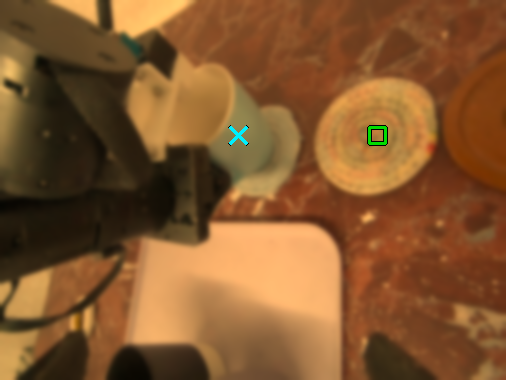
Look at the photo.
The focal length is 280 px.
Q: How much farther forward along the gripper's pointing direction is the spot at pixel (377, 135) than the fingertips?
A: 188 mm.
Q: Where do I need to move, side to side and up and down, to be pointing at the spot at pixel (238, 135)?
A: 19 mm right; 8 mm up.
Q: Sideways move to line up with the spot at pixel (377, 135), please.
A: 147 mm right.
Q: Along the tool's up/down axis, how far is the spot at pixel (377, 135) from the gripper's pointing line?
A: 8 mm up.
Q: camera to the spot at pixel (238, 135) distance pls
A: 258 mm.
